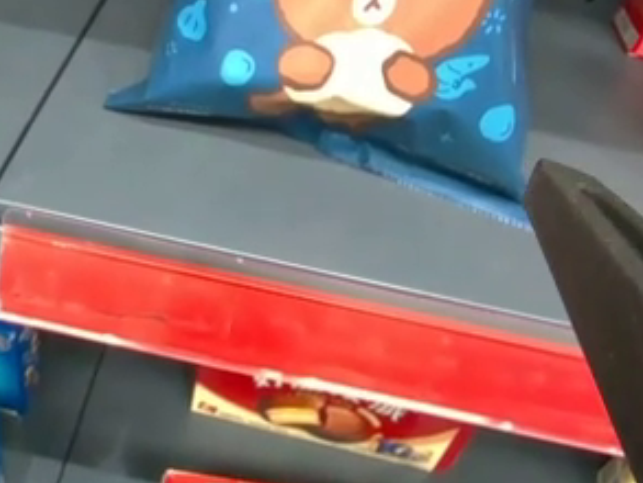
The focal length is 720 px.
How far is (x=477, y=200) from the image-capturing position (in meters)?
0.350

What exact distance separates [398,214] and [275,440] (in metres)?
0.430

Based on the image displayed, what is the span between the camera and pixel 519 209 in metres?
0.354

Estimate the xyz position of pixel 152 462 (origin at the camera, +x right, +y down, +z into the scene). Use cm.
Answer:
(-15.8, 20.5, 66.1)

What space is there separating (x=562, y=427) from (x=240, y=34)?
21.1 centimetres

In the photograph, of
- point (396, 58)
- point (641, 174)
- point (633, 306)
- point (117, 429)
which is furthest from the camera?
point (117, 429)

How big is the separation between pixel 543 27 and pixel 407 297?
0.917 feet

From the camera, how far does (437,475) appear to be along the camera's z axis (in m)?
0.726

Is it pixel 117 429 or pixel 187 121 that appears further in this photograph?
pixel 117 429

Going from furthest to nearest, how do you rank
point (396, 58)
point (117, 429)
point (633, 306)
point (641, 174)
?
point (117, 429), point (641, 174), point (396, 58), point (633, 306)

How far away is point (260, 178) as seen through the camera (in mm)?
329

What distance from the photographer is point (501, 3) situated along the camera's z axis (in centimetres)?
29.1

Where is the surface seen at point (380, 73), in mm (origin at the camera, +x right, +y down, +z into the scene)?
(23, -69, 296)

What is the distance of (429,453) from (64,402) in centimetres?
35.0

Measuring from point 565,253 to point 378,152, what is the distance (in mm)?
234

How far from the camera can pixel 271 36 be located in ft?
0.978

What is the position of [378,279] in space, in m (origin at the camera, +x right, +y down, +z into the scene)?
(0.022, 0.016, 0.305)

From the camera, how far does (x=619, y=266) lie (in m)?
0.103

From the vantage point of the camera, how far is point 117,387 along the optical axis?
2.272 feet

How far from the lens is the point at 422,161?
1.154ft

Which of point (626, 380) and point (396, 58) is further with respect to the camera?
point (396, 58)

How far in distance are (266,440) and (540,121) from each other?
0.423 m

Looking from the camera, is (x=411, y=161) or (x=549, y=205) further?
(x=411, y=161)
